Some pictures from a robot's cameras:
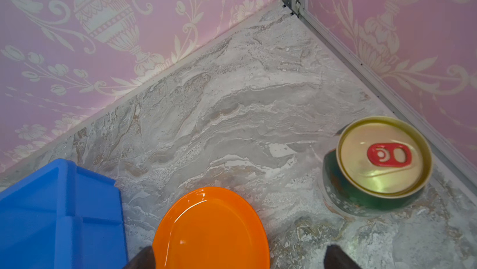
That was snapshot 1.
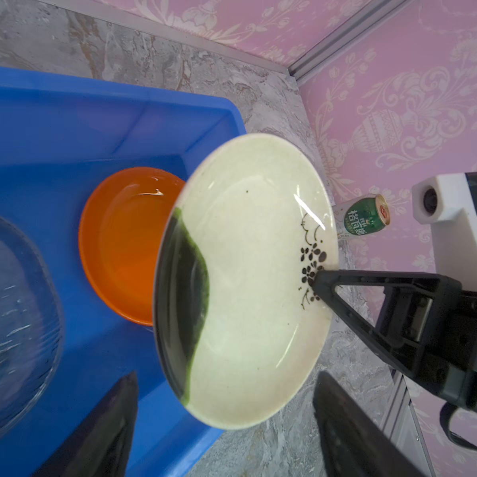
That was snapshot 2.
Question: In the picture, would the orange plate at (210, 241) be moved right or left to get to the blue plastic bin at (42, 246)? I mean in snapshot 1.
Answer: left

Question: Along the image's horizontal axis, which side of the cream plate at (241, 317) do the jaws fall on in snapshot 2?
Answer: left

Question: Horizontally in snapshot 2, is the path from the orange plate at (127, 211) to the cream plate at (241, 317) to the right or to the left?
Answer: right

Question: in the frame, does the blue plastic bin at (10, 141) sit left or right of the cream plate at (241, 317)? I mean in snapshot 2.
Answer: left

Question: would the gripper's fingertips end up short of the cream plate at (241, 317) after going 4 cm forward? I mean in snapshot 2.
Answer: yes

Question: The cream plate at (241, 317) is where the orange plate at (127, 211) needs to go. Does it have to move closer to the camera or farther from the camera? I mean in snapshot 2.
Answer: closer

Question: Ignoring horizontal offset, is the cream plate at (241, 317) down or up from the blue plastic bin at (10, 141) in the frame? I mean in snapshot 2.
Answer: down

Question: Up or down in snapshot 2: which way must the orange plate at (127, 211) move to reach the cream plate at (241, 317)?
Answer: down

